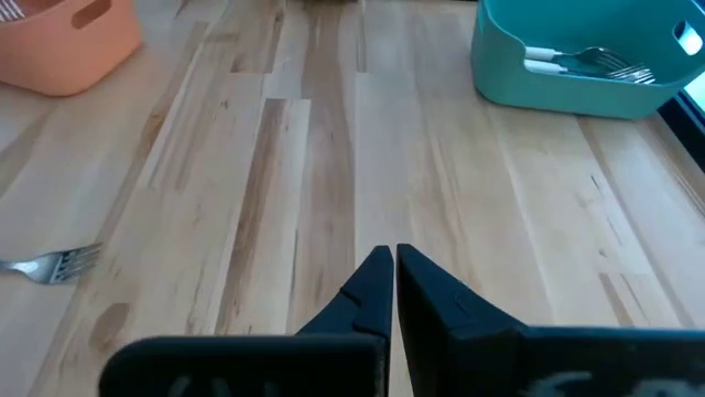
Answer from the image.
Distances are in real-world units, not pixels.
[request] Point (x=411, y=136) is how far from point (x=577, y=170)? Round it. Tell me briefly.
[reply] Estimated: 15 centimetres.
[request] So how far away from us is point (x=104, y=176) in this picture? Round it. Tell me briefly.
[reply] 29 centimetres from the camera.
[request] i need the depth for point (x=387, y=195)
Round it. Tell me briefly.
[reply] 29 centimetres, roughly.
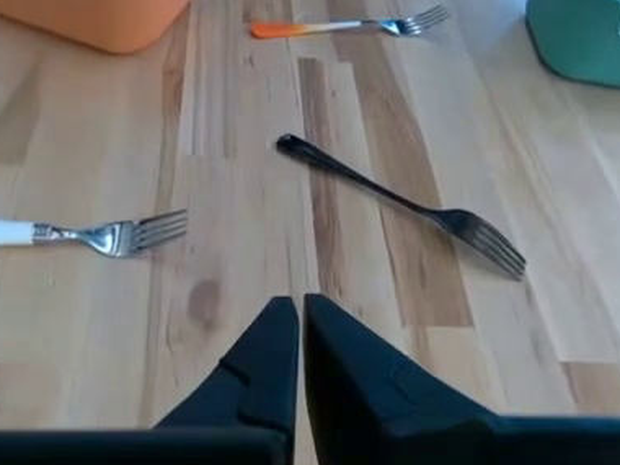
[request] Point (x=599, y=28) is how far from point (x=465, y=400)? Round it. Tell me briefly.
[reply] Estimated: 45 centimetres.
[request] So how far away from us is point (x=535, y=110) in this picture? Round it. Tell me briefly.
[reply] 44 centimetres from the camera.
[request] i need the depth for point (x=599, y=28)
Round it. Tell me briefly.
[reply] 43 centimetres, roughly.
